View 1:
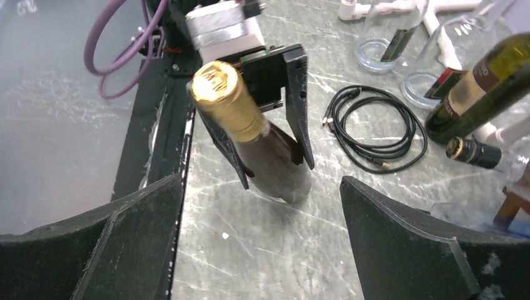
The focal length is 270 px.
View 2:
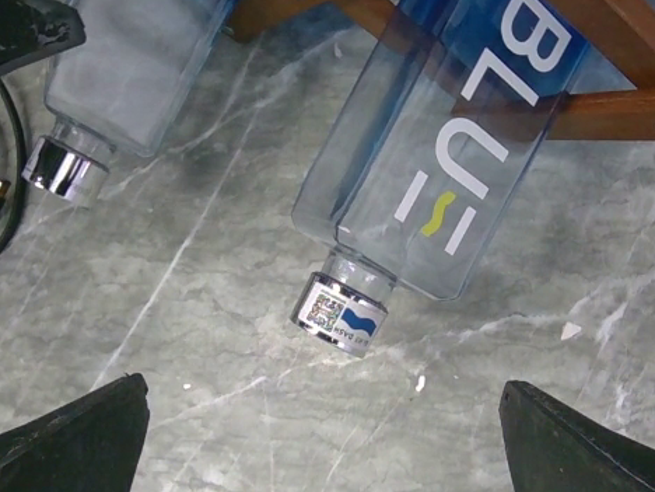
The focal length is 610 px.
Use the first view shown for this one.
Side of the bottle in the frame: right.
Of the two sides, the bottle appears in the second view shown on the right.
